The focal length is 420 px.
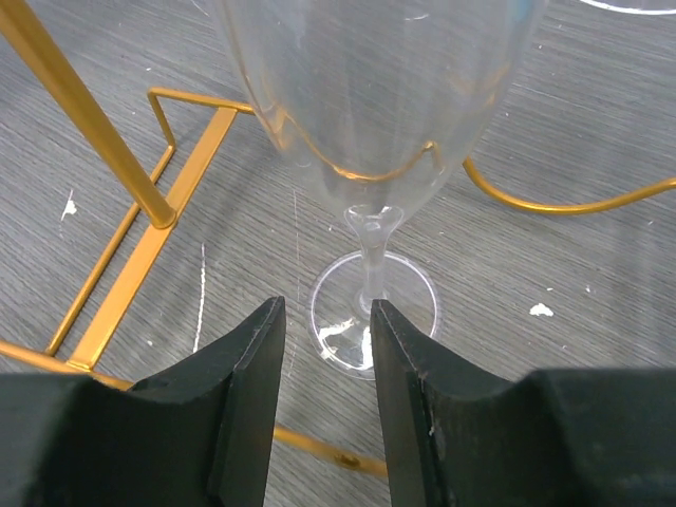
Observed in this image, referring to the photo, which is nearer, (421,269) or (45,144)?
(421,269)

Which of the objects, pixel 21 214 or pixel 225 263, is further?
pixel 21 214

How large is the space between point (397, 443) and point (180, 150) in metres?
0.243

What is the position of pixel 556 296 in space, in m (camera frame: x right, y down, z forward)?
(0.112, 0.019, 0.206)

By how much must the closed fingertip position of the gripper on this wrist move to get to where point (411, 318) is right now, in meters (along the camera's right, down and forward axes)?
(0.041, 0.012, 0.057)

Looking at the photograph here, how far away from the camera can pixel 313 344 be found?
206 millimetres

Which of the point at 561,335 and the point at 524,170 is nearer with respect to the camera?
the point at 561,335

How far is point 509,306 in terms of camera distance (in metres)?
0.205

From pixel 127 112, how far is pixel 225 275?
159 mm

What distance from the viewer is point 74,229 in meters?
0.252

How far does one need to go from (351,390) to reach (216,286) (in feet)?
0.299

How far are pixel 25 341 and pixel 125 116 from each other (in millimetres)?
164

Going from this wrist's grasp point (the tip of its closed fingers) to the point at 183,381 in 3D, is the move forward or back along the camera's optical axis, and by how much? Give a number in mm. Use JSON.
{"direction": "back", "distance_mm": 74}

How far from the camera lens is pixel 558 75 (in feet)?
0.897

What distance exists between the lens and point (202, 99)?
224 millimetres

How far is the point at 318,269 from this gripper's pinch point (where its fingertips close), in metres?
0.076

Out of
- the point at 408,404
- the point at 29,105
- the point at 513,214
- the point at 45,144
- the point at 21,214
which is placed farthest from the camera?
the point at 29,105

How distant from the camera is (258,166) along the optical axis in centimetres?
26.1

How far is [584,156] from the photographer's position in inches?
9.53

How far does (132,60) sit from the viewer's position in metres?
0.321

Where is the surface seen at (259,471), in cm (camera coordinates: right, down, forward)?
(-1.8, 5.2, 10.1)

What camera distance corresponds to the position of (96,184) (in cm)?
26.7

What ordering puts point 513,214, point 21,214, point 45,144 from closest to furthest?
point 513,214
point 21,214
point 45,144

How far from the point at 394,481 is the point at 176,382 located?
0.056 m

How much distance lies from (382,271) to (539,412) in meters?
0.181

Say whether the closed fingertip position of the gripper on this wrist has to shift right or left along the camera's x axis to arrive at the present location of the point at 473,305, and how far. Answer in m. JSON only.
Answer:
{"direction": "right", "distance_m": 0.073}

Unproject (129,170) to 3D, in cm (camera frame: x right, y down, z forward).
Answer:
(-7.9, -3.4, 16.0)
